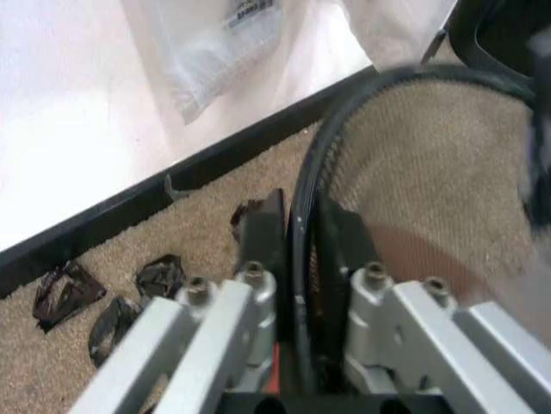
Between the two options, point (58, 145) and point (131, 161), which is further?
point (131, 161)

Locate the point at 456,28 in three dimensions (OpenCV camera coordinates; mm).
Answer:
(427, -315, 662)

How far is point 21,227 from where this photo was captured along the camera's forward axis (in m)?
0.272

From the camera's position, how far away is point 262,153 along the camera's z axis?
0.442 metres

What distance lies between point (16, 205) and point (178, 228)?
0.525ft

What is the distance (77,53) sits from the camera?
212 mm

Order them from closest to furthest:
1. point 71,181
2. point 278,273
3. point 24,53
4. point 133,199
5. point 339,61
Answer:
point 278,273 → point 24,53 → point 71,181 → point 133,199 → point 339,61

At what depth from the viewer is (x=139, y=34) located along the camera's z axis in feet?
0.745

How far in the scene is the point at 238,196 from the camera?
40.8 cm

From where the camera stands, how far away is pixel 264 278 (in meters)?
0.092

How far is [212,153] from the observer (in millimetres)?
372

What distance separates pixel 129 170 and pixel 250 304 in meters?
0.282

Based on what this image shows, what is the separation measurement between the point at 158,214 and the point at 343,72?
0.329m

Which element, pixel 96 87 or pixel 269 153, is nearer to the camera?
pixel 96 87

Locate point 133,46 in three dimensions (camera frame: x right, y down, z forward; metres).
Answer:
(-0.116, -0.099, 0.231)

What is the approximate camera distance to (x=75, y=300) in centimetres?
31.7

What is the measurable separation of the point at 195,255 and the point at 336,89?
11.85 inches

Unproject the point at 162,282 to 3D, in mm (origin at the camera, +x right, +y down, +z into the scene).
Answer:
(-135, 67, 340)

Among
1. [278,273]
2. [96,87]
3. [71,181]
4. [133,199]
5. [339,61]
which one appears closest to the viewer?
[278,273]

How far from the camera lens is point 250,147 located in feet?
1.361

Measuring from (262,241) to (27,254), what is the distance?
0.316m

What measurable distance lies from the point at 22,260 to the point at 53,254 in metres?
0.025

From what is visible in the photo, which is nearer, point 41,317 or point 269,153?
point 41,317
